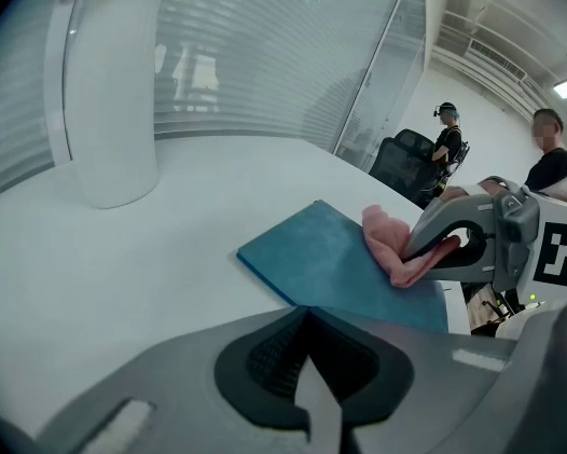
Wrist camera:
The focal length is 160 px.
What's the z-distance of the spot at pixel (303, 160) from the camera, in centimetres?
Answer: approximately 42.6 cm
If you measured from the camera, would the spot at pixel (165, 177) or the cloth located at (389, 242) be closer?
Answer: the cloth located at (389, 242)
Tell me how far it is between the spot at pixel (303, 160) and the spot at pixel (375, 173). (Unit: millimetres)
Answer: approximately 777 mm
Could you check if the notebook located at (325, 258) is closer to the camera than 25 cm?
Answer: yep
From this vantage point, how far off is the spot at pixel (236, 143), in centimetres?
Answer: approximately 38.3 cm
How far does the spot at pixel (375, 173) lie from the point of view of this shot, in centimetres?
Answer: approximately 94.5 cm
